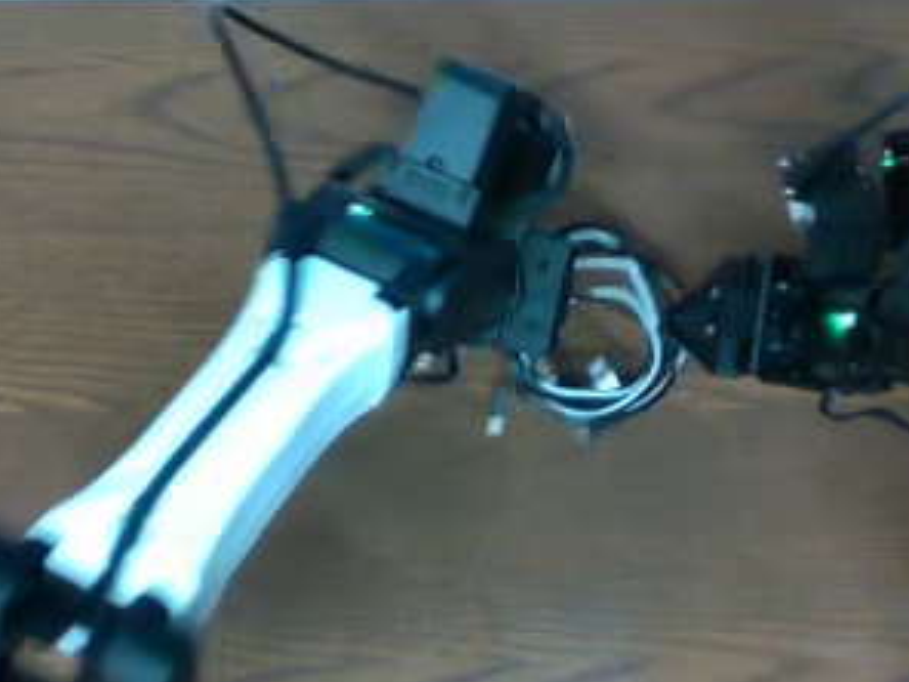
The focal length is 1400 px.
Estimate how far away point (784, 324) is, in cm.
75.2
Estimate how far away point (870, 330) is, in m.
0.722
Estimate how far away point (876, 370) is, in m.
0.722
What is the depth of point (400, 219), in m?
0.603
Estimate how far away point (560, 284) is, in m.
0.750
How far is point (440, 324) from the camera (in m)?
0.607
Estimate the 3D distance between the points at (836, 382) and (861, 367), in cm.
4.9
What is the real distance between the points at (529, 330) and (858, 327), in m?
0.170
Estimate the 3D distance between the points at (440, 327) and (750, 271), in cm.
23.5
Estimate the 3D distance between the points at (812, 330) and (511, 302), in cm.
16.1
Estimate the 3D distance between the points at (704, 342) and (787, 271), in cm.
6.5
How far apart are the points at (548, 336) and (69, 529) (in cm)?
34.7
